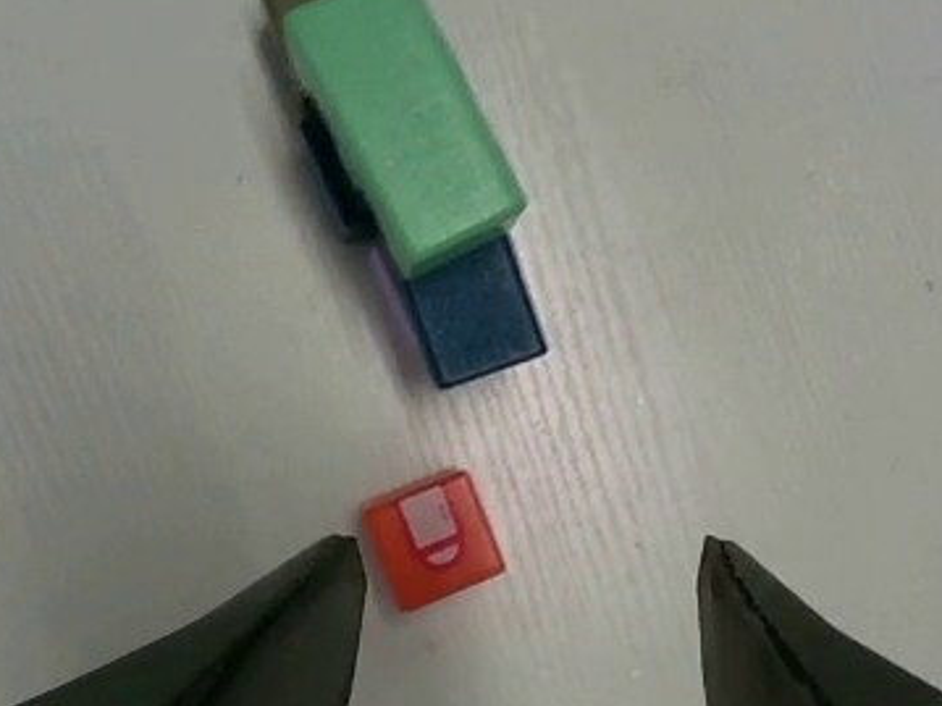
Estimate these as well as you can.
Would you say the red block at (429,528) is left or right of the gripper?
Left.
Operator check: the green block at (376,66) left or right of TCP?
Left.
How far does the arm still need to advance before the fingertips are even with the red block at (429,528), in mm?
72 mm.
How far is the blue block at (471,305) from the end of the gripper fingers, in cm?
11.8 cm.
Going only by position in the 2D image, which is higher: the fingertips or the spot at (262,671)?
The fingertips.
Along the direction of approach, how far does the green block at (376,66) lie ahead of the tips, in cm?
12.0 cm.
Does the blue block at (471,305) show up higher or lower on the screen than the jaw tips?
Higher.
